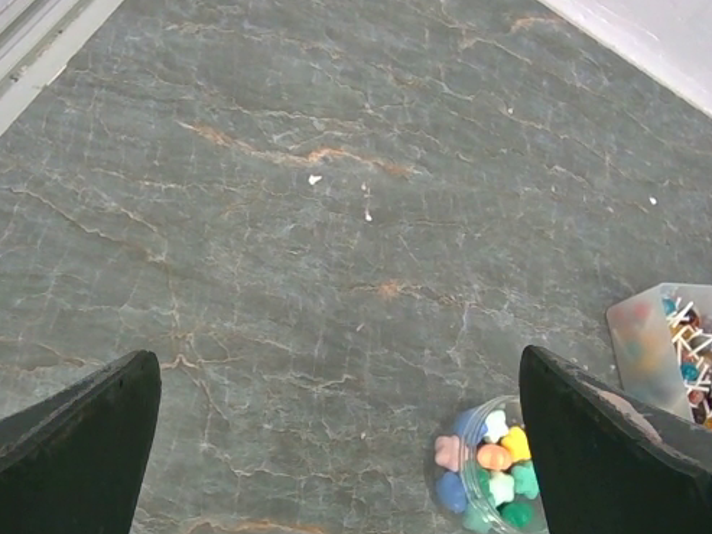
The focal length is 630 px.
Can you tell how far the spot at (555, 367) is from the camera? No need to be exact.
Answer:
Estimated at 0.13 meters.
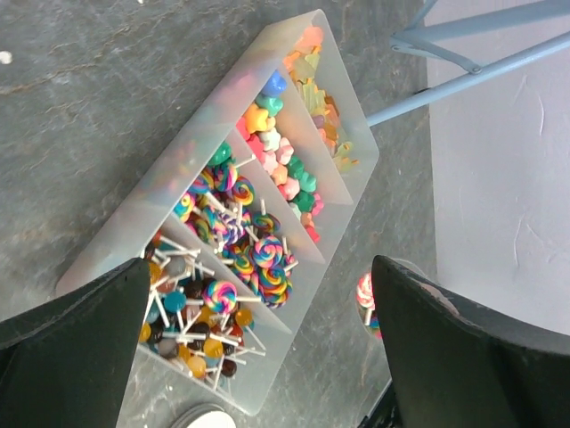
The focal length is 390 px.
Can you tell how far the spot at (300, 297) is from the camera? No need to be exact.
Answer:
Estimated at 0.35 meters.
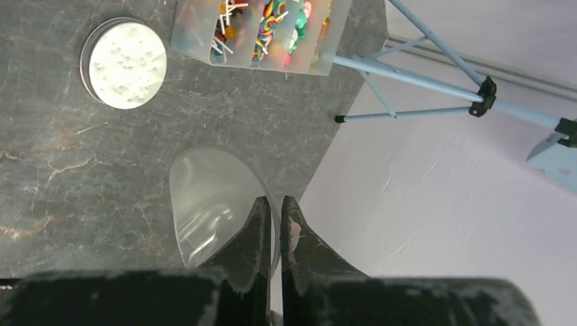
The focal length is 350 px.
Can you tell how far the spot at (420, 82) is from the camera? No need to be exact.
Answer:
Estimated at 0.60 meters.
